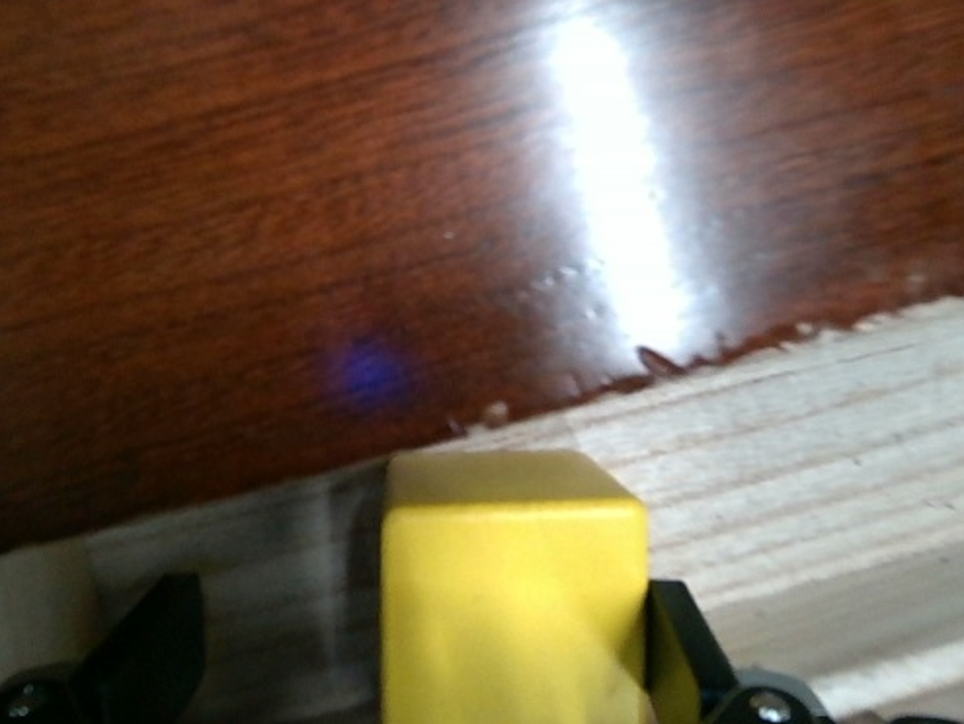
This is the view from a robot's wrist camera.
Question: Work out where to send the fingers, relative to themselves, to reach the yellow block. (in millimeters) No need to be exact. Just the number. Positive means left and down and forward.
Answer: [-16, -21, -25]

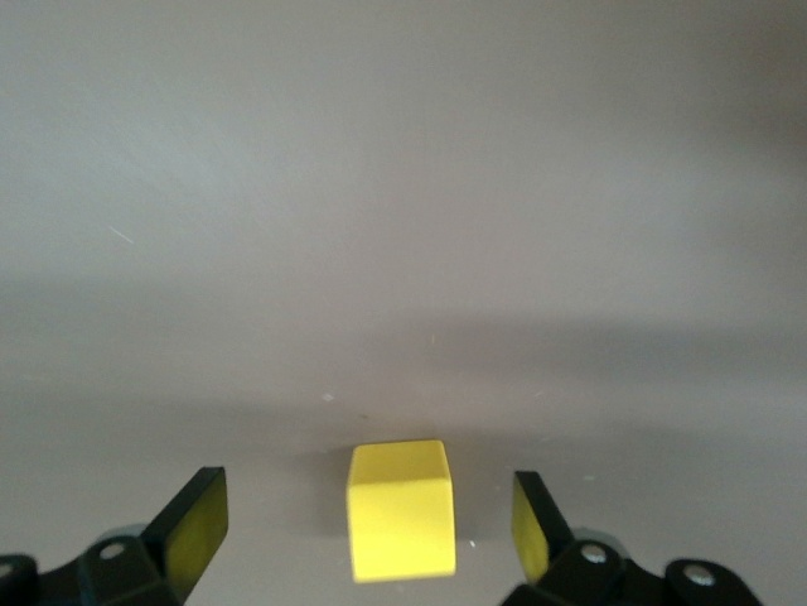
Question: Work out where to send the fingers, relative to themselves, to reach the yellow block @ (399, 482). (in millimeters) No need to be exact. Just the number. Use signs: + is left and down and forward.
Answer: [-8, 29, 58]

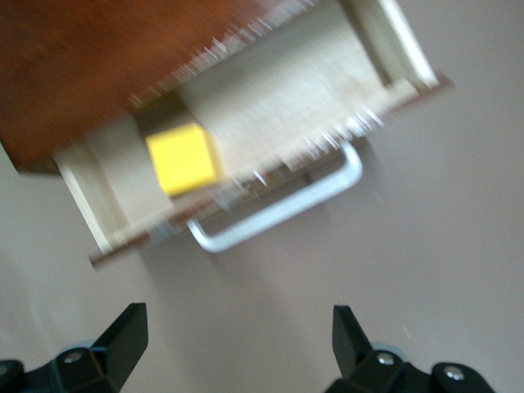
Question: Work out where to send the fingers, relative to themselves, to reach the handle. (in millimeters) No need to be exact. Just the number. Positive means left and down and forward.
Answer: [-57, -48, 126]

